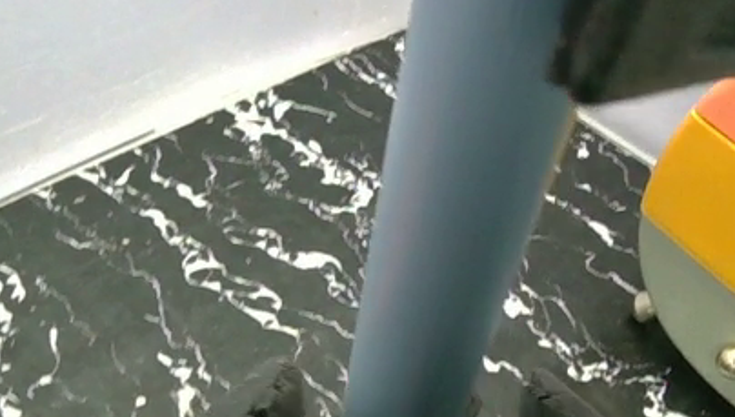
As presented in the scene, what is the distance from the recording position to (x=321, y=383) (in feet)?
1.620

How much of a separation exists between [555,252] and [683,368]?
0.130 meters

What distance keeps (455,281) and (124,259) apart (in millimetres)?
488

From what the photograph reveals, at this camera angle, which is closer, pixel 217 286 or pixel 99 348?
pixel 99 348

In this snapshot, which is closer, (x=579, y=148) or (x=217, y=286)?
(x=217, y=286)

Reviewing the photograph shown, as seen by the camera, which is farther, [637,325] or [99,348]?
[637,325]

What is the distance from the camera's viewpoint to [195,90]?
2.212 feet

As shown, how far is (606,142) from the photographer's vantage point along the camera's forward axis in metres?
0.718

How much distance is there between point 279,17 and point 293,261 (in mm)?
248

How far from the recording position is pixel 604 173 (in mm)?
685

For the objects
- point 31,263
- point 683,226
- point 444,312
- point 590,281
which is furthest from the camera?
point 590,281

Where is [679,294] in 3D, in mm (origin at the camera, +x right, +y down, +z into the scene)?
(205, 56, 501)

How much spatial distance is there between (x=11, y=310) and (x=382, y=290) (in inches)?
18.43

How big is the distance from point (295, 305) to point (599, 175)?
0.999ft

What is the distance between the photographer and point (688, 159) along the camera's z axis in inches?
18.26

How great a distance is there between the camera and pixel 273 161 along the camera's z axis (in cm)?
64.0

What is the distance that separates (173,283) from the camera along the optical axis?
1.770 ft

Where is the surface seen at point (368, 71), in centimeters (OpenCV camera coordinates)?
(0.3, -12.6, 75.0)

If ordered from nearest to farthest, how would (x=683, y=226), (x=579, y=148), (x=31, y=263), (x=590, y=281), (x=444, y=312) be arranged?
1. (x=444, y=312)
2. (x=683, y=226)
3. (x=31, y=263)
4. (x=590, y=281)
5. (x=579, y=148)

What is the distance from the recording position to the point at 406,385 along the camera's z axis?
0.108 m

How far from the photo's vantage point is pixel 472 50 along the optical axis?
7.7 centimetres

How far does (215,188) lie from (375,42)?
259 millimetres

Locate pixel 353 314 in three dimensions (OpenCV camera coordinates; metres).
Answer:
(-0.008, 0.073, 0.539)
